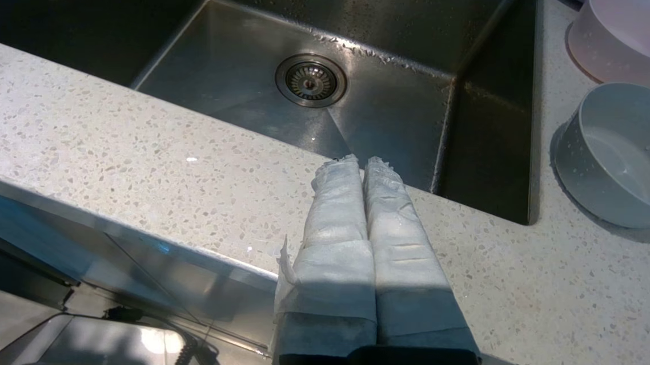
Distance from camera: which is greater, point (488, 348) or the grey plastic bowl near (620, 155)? grey plastic bowl near (620, 155)
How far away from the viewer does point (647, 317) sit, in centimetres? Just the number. 24.5
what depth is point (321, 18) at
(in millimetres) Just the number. 655
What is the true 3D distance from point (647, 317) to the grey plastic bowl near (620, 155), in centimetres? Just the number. 13.8
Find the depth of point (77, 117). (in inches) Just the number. 10.8
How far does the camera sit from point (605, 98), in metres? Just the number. 0.303
